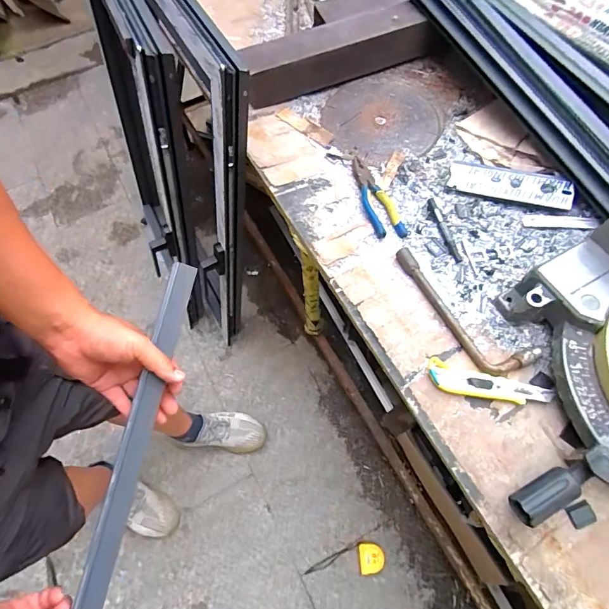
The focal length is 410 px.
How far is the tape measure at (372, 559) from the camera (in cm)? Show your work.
Opposite edges: (370, 542), (370, 576)
Physical size across the line of sight ≈ 9.1 cm
Apparent size = 576 − 542 = 34 px
Distance = focal length × physical size / apparent size = 410 × 9.1 / 34 = 109.7 cm
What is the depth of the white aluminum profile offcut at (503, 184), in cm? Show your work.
Opposite edges: (449, 175), (574, 196)
Physical size across the line of sight ≈ 22.9 cm
Apparent size = √((574 − 449)² + (196 − 175)²) = 127 px
Distance = focal length × physical size / apparent size = 410 × 22.9 / 127 = 73.9 cm
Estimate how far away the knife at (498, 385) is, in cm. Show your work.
Opposite edges: (426, 367), (549, 402)
Physical size across the line of sight ≈ 18.2 cm
Apparent size = √((549 − 426)² + (402 − 367)²) = 128 px
Distance = focal length × physical size / apparent size = 410 × 18.2 / 128 = 58.3 cm
